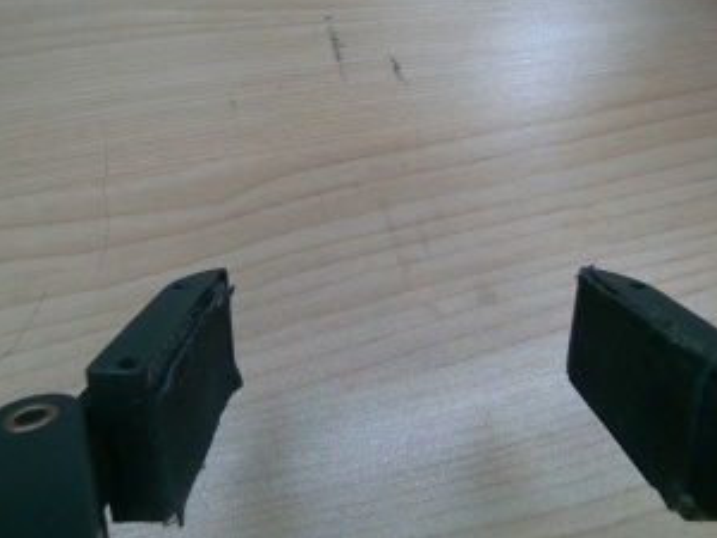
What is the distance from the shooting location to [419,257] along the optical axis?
151 millimetres

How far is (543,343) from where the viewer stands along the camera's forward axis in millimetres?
138

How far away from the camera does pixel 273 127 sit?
177 mm

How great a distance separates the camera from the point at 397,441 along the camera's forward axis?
0.124 metres

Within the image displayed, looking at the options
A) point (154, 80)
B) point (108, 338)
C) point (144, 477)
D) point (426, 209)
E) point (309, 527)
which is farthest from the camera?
point (154, 80)

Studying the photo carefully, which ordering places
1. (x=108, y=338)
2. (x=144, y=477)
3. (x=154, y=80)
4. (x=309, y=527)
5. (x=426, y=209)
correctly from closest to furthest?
1. (x=144, y=477)
2. (x=309, y=527)
3. (x=108, y=338)
4. (x=426, y=209)
5. (x=154, y=80)

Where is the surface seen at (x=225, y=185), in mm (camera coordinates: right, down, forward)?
(-42, -27, 164)

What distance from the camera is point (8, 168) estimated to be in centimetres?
16.7

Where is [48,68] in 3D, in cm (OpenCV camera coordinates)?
(-11.6, -7.5, 19.2)

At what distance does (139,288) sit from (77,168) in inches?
2.11

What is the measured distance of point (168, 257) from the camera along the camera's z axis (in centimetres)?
15.0

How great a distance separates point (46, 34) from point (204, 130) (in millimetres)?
88

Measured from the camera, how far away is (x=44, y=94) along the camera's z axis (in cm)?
18.5

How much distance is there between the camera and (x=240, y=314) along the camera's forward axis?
14.1 cm

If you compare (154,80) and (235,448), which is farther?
(154,80)

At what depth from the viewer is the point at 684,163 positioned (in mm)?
170

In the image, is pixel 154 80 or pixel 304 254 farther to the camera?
pixel 154 80

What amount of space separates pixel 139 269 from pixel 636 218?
0.489 ft

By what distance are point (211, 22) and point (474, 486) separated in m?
0.193

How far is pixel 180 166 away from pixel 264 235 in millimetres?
40

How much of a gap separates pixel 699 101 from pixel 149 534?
0.218 meters

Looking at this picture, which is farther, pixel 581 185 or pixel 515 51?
pixel 515 51

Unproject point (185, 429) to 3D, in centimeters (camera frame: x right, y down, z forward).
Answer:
(-2.5, 2.3, 7.5)
